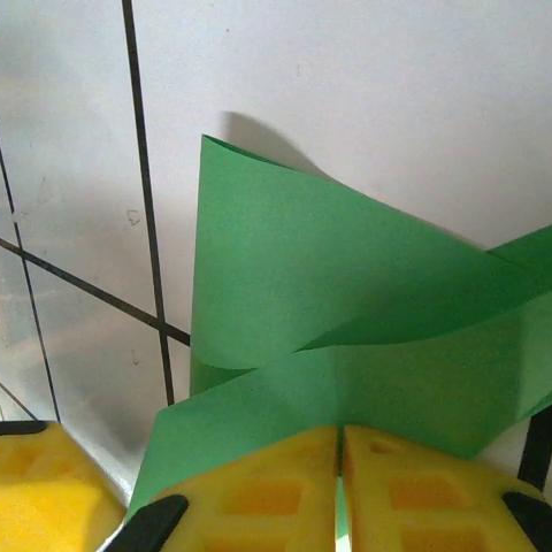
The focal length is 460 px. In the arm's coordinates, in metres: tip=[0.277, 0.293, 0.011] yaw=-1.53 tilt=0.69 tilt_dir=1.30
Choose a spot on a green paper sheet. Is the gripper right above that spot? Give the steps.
Green paper sheet: at (345, 299)
Where the gripper would land: (347, 445)
Offset right in the image ~ 0.003 m
Offset up in the image ~ 0.033 m
Image right, in the arm's axes = (cos(yaw), sin(yaw)) = (cos(-1.53), sin(-1.53)) = (0.041, -0.999)
Image up, in the arm's axes = (-sin(yaw), cos(yaw)) = (0.999, 0.041)
Move = offset right * image right + offset up * image up = 0.003 * (0.041, -0.999) + 0.033 * (0.999, 0.041) = (0.033, -0.002) m
New position = tip + move = (0.277, 0.293) + (0.033, -0.002) = (0.310, 0.291) m
Distance to move = sqrt(0.033**2 + (-0.002)**2) = 0.033 m
Lined up (within 0.02 m)? 0.033 >= 0.02, so no
